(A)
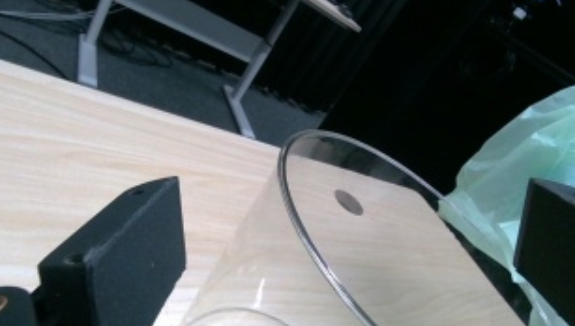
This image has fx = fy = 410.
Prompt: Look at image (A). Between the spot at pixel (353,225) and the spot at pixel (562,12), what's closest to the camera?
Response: spot at pixel (353,225)

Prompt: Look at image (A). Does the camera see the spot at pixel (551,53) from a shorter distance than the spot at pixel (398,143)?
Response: yes

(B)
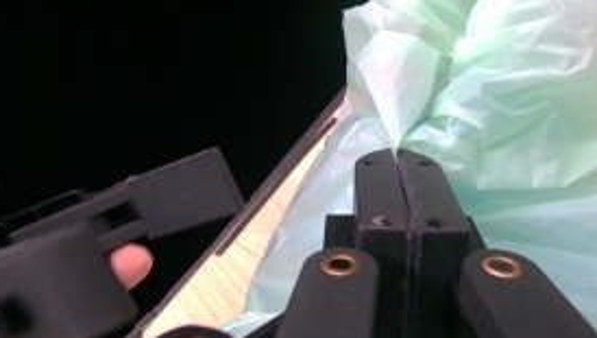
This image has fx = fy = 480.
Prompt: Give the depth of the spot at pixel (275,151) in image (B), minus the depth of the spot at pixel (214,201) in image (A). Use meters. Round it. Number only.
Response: 0.8

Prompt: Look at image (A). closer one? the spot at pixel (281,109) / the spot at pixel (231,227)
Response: spot at pixel (231,227)

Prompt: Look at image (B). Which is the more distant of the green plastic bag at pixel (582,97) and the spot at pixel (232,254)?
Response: spot at pixel (232,254)

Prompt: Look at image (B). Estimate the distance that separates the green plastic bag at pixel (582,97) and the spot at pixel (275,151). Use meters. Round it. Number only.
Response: 1.0

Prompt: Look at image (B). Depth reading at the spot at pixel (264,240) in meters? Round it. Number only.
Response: 0.4

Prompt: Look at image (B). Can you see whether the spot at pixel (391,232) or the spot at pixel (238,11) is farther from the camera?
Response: spot at pixel (238,11)

